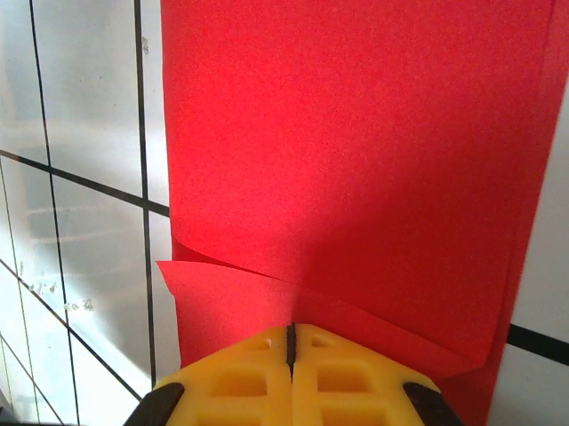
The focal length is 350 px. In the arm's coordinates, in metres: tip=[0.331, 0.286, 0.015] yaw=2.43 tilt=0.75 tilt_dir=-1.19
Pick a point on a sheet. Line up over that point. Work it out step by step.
Sheet: pixel (356, 133)
Spot straight below the gripper: (298, 342)
Gap right in the image ≈ 0.018 m
Gap up in the image ≈ 0.054 m
Image right, in the arm's axes = (cos(yaw), sin(yaw)) = (cos(2.43), sin(2.43)) = (-0.757, 0.653)
Image up, in the arm's axes = (-sin(yaw), cos(yaw)) = (-0.653, -0.757)
Move = gap right · image right + gap up · image up = 0.018 · (-0.757, 0.653) + 0.054 · (-0.653, -0.757) = (-0.049, -0.029) m
Goal = tip + move = (0.331, 0.286) + (-0.049, -0.029) = (0.282, 0.257) m
Length of the move = √((-0.049)² + (-0.029)²) = 0.057 m
Lined up before the move (within 0.02 m)? 0.057 ≥ 0.02, so no
